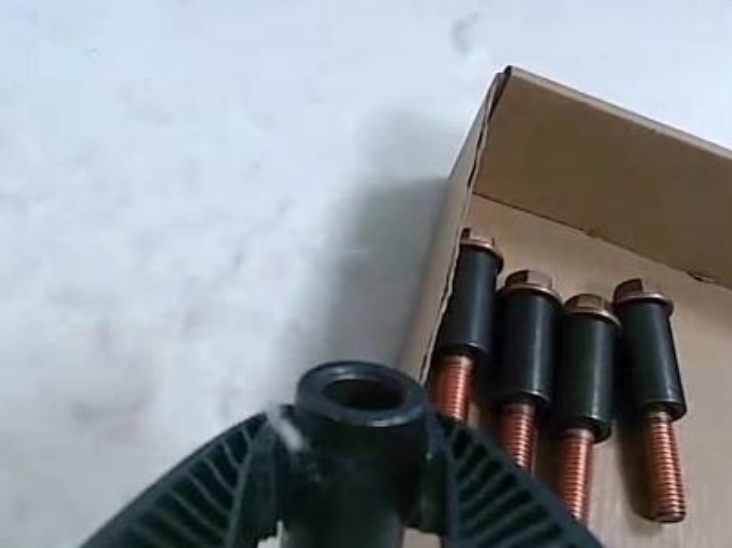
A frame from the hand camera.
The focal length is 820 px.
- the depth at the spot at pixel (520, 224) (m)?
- about 0.28 m
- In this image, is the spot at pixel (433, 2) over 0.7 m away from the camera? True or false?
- false
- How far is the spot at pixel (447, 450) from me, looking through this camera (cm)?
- about 12 cm
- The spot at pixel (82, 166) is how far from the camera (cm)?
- about 25 cm
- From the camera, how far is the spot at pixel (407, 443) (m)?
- about 0.12 m
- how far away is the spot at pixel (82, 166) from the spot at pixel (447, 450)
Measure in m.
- about 0.17 m
